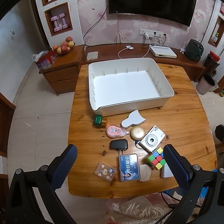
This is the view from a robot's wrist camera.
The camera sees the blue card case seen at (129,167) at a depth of 12.7 inches.
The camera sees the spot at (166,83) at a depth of 17.2 inches.
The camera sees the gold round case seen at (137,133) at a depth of 15.6 inches.
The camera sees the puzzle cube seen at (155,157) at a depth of 12.4 inches.
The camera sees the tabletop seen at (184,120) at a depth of 16.7 inches.
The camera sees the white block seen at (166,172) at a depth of 12.2 inches.
